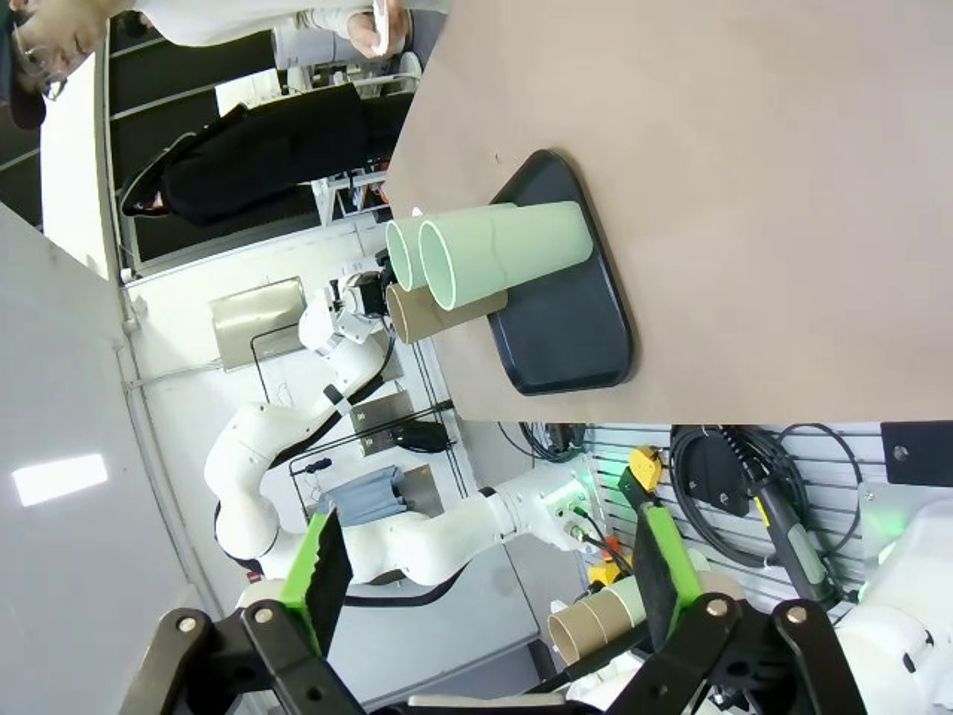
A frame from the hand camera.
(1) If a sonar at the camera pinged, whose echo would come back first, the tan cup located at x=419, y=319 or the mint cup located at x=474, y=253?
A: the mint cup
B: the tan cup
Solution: A
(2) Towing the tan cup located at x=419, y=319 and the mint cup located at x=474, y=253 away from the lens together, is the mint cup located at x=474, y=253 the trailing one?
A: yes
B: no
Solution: A
